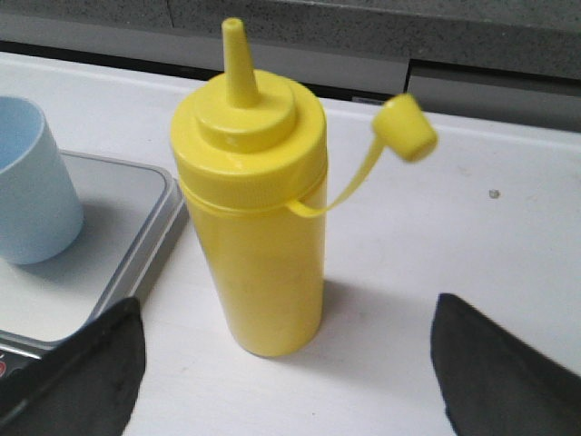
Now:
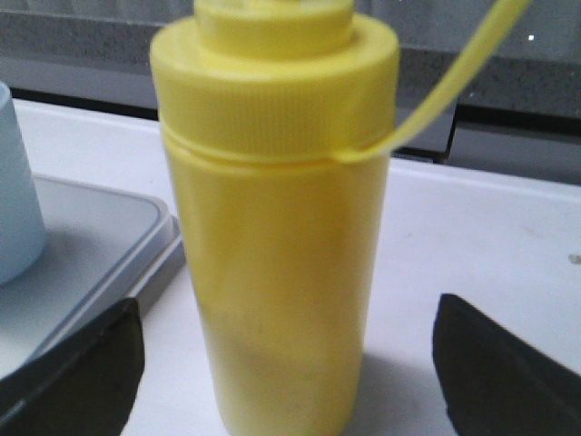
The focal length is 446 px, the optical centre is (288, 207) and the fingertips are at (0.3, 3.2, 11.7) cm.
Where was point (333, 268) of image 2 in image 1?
[295, 256]
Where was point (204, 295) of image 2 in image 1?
[214, 268]
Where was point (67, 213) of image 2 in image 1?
[94, 185]
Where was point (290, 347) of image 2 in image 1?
[271, 298]
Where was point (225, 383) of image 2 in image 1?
[231, 315]
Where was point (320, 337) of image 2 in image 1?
[290, 291]
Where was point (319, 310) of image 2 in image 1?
[288, 278]
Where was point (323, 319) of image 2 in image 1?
[291, 281]
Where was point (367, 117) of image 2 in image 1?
[309, 177]
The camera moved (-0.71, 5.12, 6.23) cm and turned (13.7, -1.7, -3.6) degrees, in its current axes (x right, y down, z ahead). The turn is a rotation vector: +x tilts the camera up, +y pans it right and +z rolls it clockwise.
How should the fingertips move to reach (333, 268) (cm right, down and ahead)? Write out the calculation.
In image 1: (295, 256)
Lens distortion: small
Without the rotation = (295, 256) rotated by (-13.7, 1.7, 3.6) degrees = (302, 370)
Parallax in y = 370 − 268 = 102 px
Pixels from centre = 370 − 207 = 163 px
Depth = (focal length × move down − pixels from centre × move ahead) ÷ parallax = (446 × 5.12 − 163 × 6.23) ÷ 102 = (2283.52 − 1015.49) ÷ 102 = 1268.03 ÷ 102 = 12.4 cm
Right of the camera = (x − centre x) × depth ÷ focal length = (333 − 288) × 12.4 ÷ 446 = 1.3 cm
Down from the camera = (y − centre y) × depth ÷ focal length = (268 − 207) × 12.4 ÷ 446 = 1.7 cm
From the fingertips = (right, down, depth) − fingertips = (1.3, 1.7, 12.4) − (0.3, 3.2, 11.7) = (1.0, -1.5, 0.7) cm
Between the fingers? maybe
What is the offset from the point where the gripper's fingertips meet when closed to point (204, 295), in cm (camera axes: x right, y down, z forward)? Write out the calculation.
In image 1: (214, 268)
Lens distortion: small
Without the rotation = (214, 268) rotated by (-13.7, 1.7, 3.6) degrees = (216, 377)
Parallax in y = 377 − 295 = 82 px
Pixels from centre = 377 − 207 = 170 px
Depth = (focal length × move down − pixels from centre × move ahead) ÷ parallax = (446 × 5.12 − 170 × 6.23) ÷ 82 = (2283.52 − 1059.1) ÷ 82 = 1224.42 ÷ 82 = 14.9 cm
Right of the camera = (x − centre x) × depth ÷ focal length = (204 − 288) × 14.9 ÷ 446 = -2.8 cm
Down from the camera = (y − centre y) × depth ÷ focal length = (295 − 207) × 14.9 ÷ 446 = 2.9 cm
From the fingertips = (right, down, depth) − fingertips = (-2.8, 2.9, 14.9) − (0.3, 3.2, 11.7) = (-3.1, -0.3, 3.2) cm
Between the fingers? no
